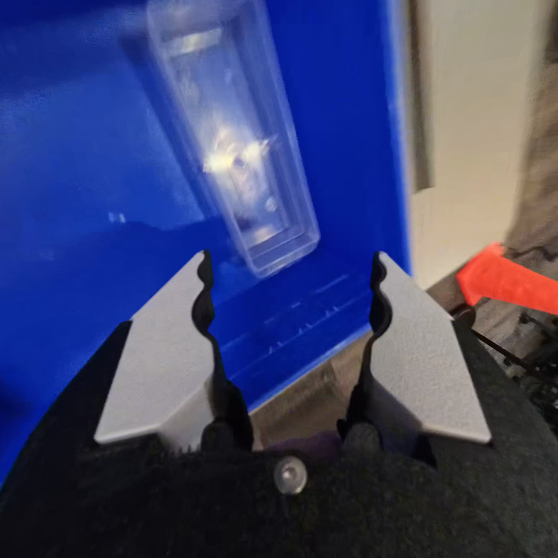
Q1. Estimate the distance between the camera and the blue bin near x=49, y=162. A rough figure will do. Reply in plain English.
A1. It's 168mm away.

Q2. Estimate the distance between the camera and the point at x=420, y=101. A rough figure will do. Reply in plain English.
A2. It's 249mm away.

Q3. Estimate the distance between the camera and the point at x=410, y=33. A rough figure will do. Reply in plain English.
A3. It's 221mm away.

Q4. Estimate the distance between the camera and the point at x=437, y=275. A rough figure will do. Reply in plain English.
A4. It's 357mm away.

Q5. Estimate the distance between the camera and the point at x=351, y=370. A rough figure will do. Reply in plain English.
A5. It's 1385mm away.

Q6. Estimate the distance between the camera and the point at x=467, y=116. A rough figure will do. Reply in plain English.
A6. It's 277mm away.

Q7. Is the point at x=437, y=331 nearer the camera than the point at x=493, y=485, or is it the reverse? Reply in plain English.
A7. The point at x=493, y=485, it seems.

